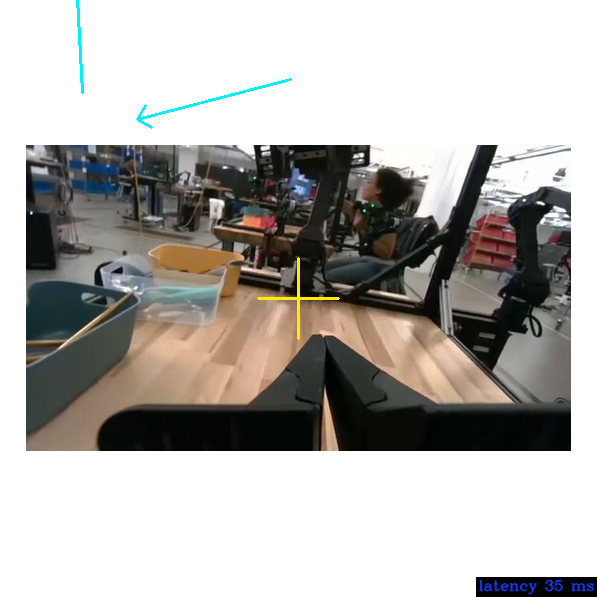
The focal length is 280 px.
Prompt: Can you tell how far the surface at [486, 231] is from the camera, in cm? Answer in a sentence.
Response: The surface at [486, 231] lies at roughly 562.4 cm from the camera.

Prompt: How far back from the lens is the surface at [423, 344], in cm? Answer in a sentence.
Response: The estimated depth of the surface at [423, 344] from the camera is 59.6 cm.

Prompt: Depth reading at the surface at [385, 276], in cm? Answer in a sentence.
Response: From the viewpoint of this photo, the surface at [385, 276] is 74.2 cm away.

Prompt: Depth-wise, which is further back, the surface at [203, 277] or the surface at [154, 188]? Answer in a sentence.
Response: Between the surface at [154, 188] and the surface at [203, 277], the one that lies farther from the camera is the surface at [154, 188].

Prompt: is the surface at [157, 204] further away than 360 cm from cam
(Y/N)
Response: Y.

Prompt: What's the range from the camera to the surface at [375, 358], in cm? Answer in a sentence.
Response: In camera coordinates, the surface at [375, 358] has a depth of 50.0 cm.

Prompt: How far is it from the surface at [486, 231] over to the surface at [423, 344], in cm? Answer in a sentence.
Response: Taking depth into account, the surface at [486, 231] and the surface at [423, 344] are 634.8 cm apart.

